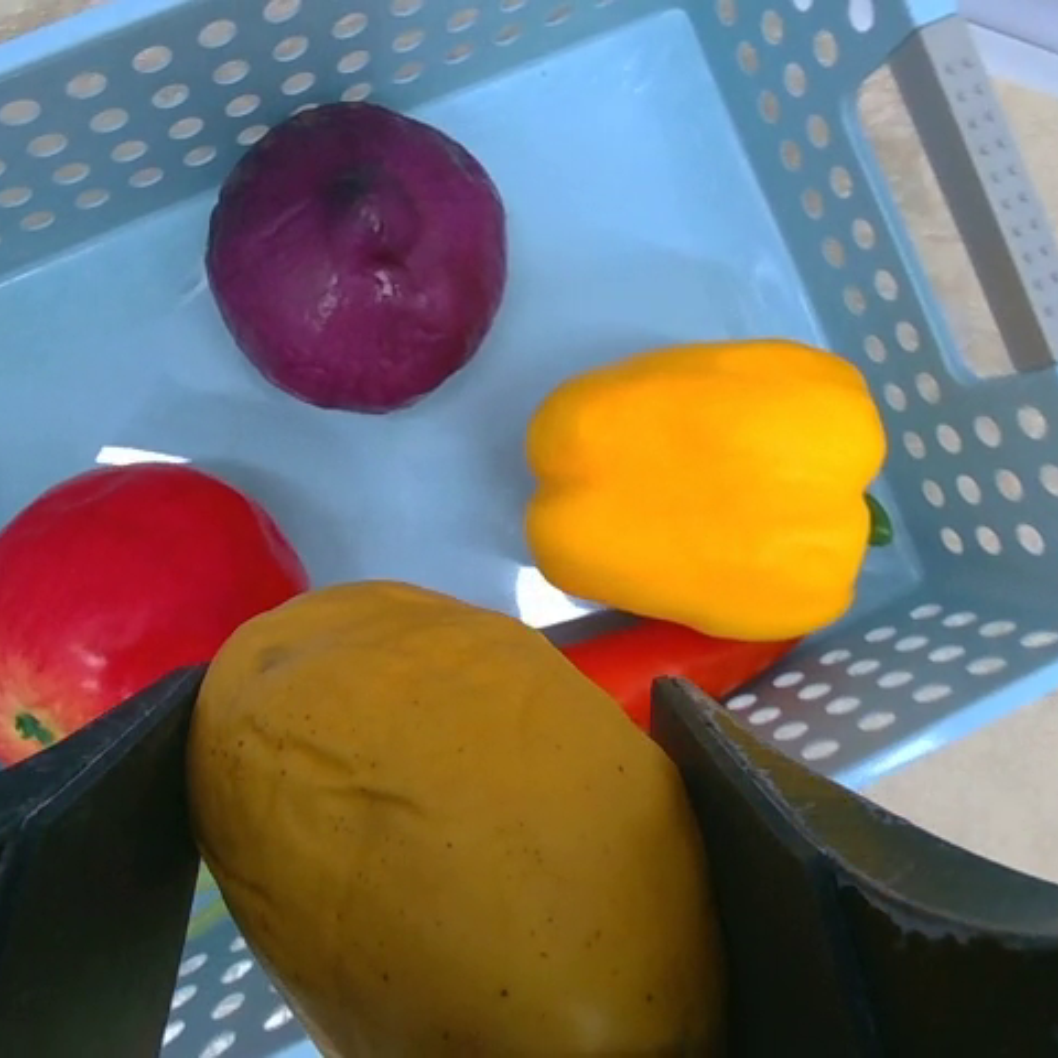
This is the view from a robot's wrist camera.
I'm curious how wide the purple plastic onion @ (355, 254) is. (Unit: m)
Around 0.072 meters across.
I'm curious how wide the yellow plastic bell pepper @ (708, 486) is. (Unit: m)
Around 0.077 meters across.
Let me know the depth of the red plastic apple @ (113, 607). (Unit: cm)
It's about 19.5 centimeters away.
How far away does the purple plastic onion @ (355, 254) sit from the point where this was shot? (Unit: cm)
Around 21.4 centimeters.
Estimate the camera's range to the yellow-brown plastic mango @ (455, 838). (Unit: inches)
Around 3.7 inches.
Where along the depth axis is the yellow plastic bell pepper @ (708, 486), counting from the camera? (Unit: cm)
21.6 centimeters from the camera.
